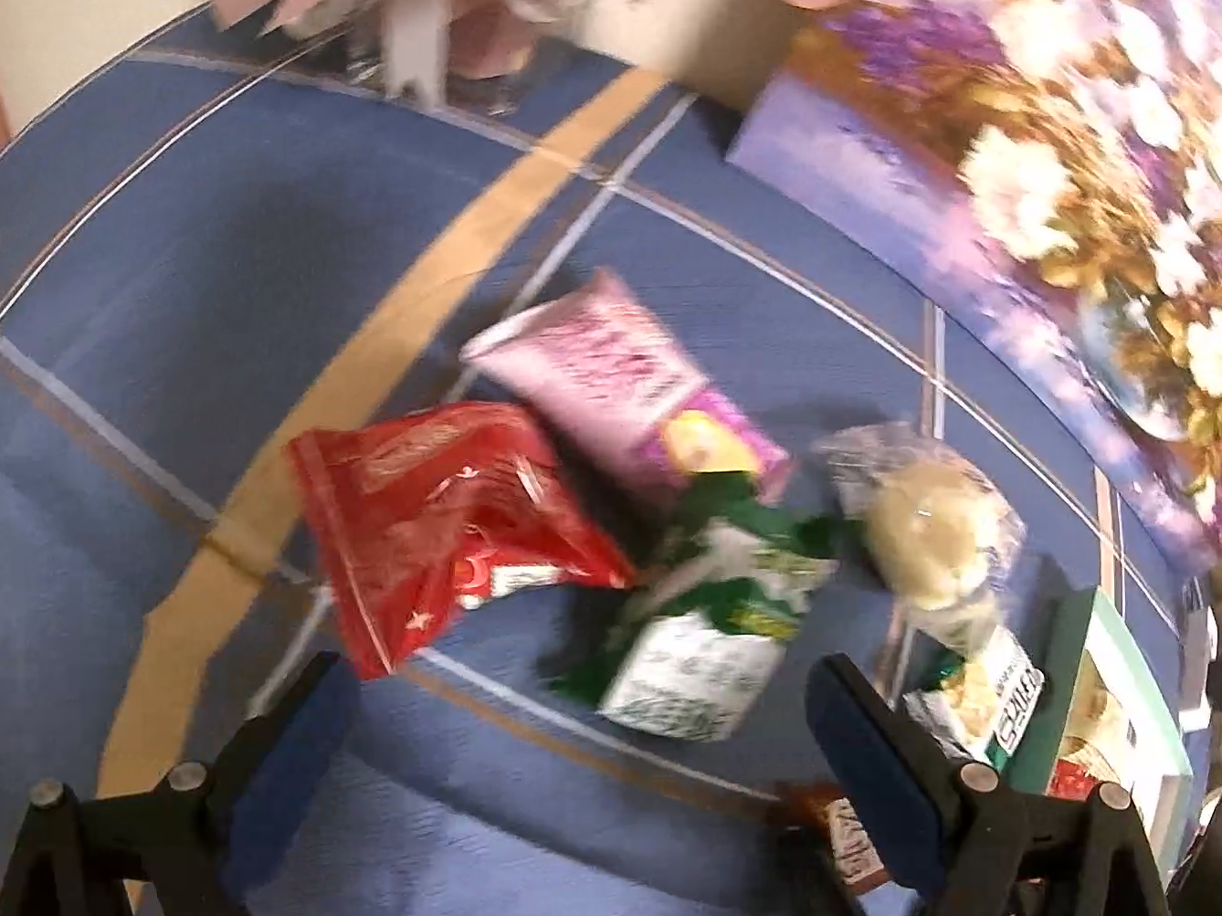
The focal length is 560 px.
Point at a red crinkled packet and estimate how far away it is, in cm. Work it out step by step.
Location: (440, 511)
Edge pixels: (324, 561), (558, 476)
Apparent size = √((558 - 324)² + (561 - 476)²) = 249 px
Actual size ≈ 6.0 cm
Depth = focal length · actual size / apparent size = 560 · 6.0 / 249 = 13.5 cm
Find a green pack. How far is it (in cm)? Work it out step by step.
Location: (699, 639)
Edge pixels: (632, 727), (777, 509)
Apparent size = √((777 - 632)² + (727 - 509)²) = 262 px
Actual size ≈ 7.0 cm
Depth = focal length · actual size / apparent size = 560 · 7.0 / 262 = 15.0 cm
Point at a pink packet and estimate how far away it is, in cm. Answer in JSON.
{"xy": [592, 359], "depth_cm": 16.0}
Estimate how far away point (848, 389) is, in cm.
23.2
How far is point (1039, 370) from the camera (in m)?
0.27
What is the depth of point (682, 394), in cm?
16.1
